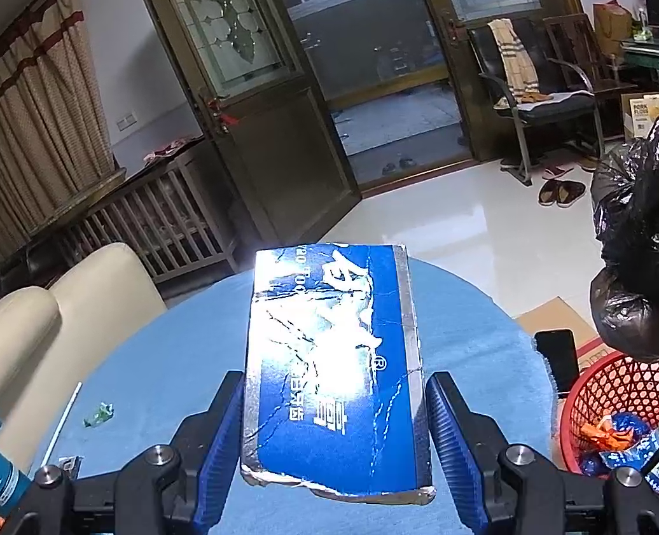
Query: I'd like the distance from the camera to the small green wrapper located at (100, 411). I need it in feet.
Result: 2.0 ft
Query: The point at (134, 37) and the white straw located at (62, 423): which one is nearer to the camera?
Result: The white straw located at (62, 423)
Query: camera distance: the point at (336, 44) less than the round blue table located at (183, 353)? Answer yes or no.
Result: No
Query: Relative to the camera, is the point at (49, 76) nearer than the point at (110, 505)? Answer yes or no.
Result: No
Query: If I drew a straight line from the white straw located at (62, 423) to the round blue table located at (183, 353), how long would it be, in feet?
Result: 1.1 ft
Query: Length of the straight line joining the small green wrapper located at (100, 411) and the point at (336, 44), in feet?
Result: 8.7 ft
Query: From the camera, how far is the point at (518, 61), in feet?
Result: 6.7 ft
